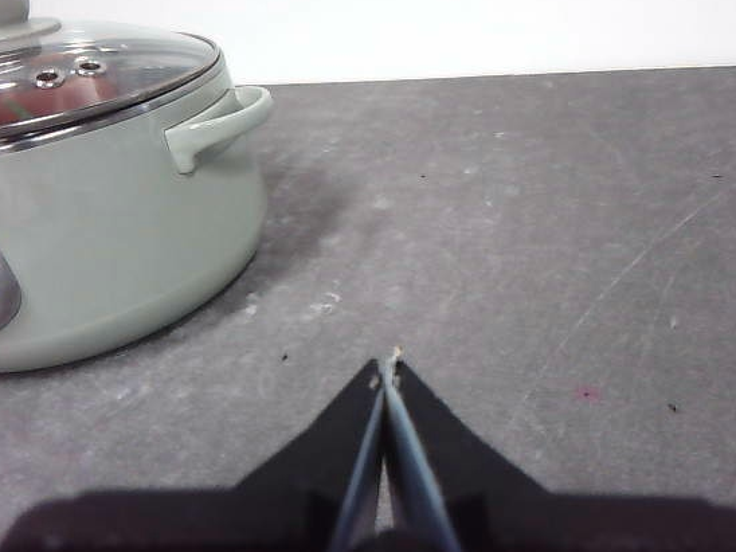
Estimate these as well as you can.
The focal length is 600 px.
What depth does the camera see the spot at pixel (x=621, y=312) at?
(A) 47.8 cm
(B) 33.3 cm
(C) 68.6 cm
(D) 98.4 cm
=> (B)
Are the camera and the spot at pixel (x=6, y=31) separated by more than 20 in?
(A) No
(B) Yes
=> (A)
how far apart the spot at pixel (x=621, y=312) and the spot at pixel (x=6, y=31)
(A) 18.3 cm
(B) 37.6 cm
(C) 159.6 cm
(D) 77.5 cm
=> (B)
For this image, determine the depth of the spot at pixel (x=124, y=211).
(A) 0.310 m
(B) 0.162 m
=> (A)
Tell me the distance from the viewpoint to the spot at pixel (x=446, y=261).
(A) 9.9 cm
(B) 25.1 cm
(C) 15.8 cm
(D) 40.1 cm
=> (D)
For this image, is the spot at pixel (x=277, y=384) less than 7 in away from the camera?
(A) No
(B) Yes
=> (A)
